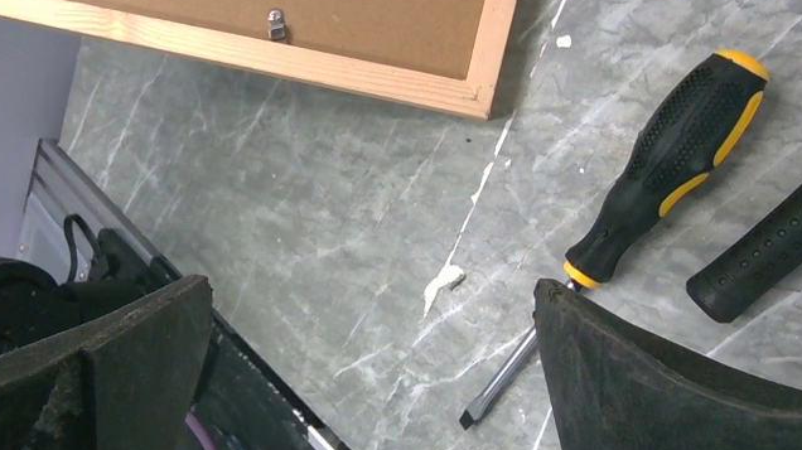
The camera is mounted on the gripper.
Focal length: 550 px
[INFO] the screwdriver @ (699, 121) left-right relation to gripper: right
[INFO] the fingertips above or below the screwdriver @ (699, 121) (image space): below
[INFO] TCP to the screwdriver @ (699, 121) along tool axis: 7 centimeters
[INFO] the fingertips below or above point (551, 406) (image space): above
